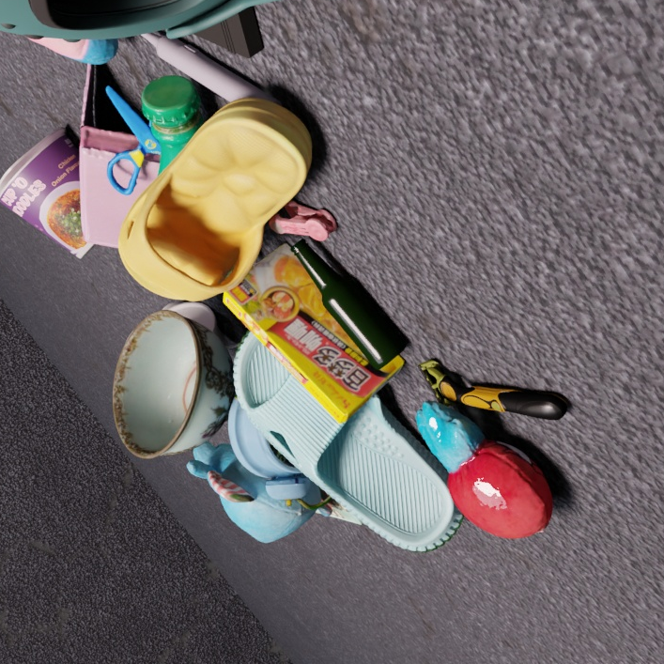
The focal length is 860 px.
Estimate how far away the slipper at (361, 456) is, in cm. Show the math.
Opposite edges: (240, 345), (454, 533)
Real span across the view ~ 26.8 cm
Span in the image = sqrt((454 - 240)**2 + (533 - 345)**2) = 285 px
Depth = focal length * real span / span in the image = 860 * 26.8 / 285 = 80.9 cm
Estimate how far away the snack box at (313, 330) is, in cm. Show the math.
Opposite edges: (256, 262), (380, 389)
Real span across the view ~ 15.2 cm
Span in the image = sqrt((380 - 256)**2 + (389 - 262)**2) = 177 px
Depth = focal length * real span / span in the image = 860 * 15.2 / 177 = 73.9 cm
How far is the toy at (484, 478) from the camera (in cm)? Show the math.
Opposite edges: (415, 421), (552, 510)
Real span across the view ~ 12.8 cm
Span in the image = sqrt((552 - 415)**2 + (510 - 421)**2) = 163 px
Depth = focal length * real span / span in the image = 860 * 12.8 / 163 = 67.5 cm
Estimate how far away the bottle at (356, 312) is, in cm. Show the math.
Opposite edges: (296, 241), (394, 358)
Real span across the view ~ 12.4 cm
Span in the image = sqrt((394 - 296)**2 + (358 - 241)**2) = 153 px
Depth = focal length * real span / span in the image = 860 * 12.4 / 153 = 69.7 cm
